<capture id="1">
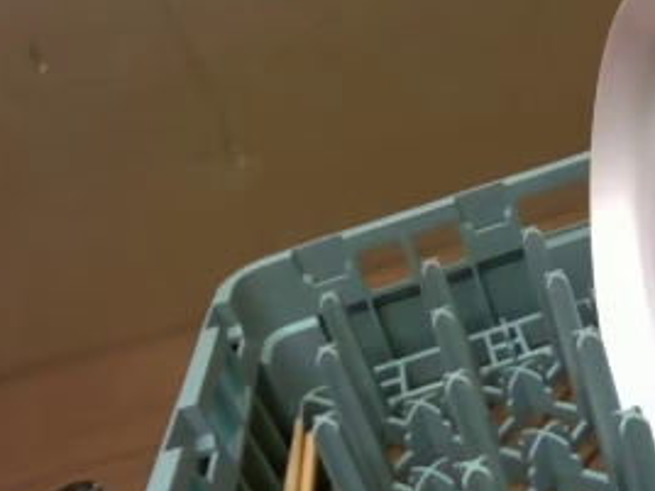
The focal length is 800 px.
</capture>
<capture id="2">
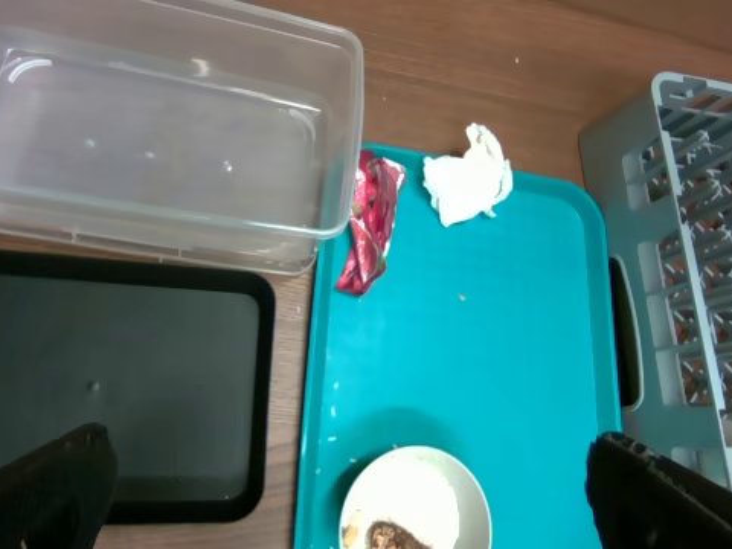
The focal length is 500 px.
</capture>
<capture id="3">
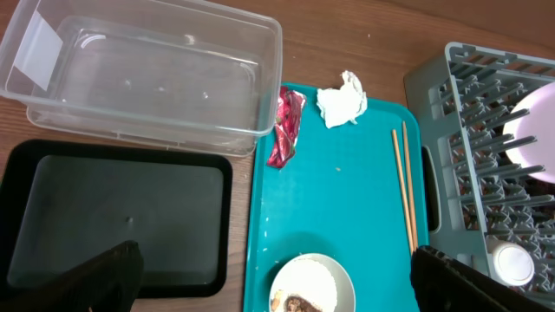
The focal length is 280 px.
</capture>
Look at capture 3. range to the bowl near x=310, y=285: 0.405 metres
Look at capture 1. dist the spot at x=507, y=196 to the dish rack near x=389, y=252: 0.073 metres
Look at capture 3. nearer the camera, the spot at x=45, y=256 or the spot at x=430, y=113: The spot at x=45, y=256
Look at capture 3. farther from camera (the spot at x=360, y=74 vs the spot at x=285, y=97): The spot at x=360, y=74
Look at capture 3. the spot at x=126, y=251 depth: 0.085 metres
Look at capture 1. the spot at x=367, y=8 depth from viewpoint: 0.558 metres
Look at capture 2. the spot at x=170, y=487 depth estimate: 0.371 metres
